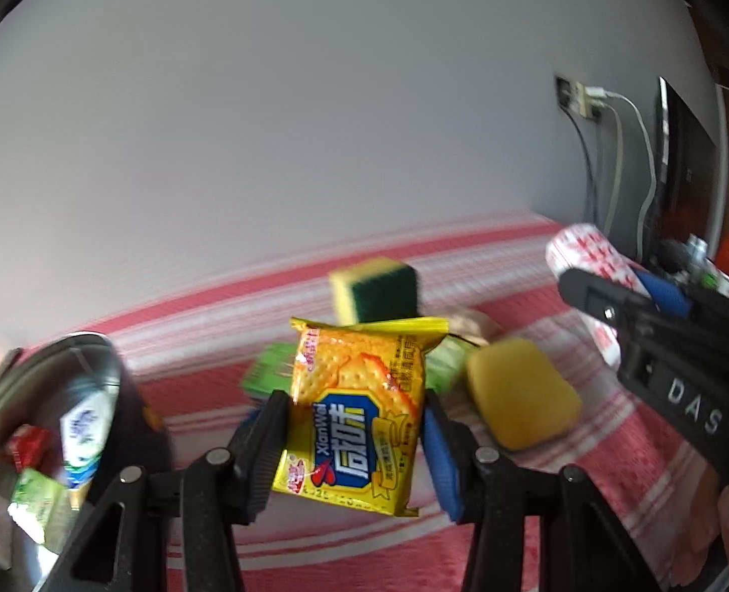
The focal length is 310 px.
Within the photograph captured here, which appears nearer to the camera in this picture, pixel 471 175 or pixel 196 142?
pixel 196 142

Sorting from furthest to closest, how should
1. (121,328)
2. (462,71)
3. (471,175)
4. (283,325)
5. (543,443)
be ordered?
(471,175)
(462,71)
(121,328)
(283,325)
(543,443)

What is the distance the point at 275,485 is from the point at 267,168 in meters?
0.367

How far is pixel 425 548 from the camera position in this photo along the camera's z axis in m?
0.105

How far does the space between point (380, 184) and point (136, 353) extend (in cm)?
37.9

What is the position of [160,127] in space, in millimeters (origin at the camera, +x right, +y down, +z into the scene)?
(-253, -221, 282)

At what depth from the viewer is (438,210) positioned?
0.470m

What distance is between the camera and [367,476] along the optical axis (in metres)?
0.091

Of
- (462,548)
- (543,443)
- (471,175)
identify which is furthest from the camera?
(471,175)

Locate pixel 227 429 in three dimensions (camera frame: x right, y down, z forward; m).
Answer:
(-0.091, 0.087, 0.175)

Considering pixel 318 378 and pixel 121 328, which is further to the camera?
pixel 121 328

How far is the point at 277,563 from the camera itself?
10.0 cm

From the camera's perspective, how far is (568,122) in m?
0.457

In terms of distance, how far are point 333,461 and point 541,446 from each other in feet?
0.415

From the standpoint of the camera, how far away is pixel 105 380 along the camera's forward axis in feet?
0.628

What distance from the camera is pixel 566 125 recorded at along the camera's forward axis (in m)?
0.461

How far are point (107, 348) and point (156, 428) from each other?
0.084 meters

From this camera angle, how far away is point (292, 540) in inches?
4.42

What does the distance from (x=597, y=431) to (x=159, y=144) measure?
1.693ft

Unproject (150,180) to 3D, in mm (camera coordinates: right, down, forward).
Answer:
(-274, -157, 309)

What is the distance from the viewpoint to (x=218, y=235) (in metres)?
0.378

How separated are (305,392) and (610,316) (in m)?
0.121

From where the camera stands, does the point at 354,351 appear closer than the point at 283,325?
Yes
